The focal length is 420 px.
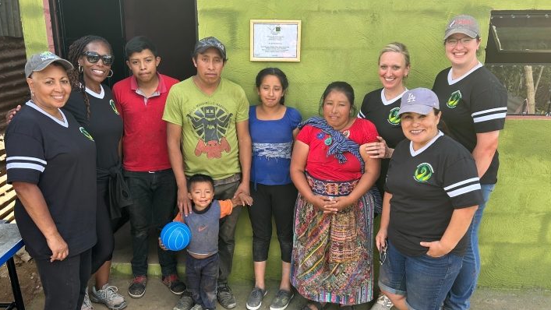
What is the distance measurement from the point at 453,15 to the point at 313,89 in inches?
47.9

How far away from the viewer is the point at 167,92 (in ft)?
10.8

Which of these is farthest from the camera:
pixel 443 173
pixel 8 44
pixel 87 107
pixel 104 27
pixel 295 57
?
pixel 8 44

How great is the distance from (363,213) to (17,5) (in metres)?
5.38

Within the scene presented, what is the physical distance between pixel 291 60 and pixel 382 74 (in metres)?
0.79

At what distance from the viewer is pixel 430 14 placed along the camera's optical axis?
330cm

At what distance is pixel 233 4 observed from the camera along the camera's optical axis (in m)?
3.36

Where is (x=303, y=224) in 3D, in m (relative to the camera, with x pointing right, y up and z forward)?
(0.21, -0.53, 3.21)

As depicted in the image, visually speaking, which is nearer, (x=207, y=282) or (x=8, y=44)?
(x=207, y=282)

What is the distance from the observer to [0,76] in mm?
5296

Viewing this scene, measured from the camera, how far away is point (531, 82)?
11.4ft

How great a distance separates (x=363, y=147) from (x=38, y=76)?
204 centimetres

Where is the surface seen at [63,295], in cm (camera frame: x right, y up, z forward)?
(-130, -86, 254)

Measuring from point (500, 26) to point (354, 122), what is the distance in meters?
1.56

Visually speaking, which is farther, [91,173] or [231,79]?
[231,79]

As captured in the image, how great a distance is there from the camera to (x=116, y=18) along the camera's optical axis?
469cm

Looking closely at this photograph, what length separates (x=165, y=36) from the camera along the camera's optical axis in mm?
5643

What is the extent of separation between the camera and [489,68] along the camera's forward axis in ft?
11.4

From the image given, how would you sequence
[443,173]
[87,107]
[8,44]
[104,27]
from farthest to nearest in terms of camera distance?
[8,44], [104,27], [87,107], [443,173]

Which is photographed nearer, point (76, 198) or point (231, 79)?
point (76, 198)

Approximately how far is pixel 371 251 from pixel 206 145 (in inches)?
59.2

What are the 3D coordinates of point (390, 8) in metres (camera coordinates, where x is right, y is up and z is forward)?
(0.90, 1.15, 3.31)

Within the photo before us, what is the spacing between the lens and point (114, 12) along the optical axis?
4658 mm
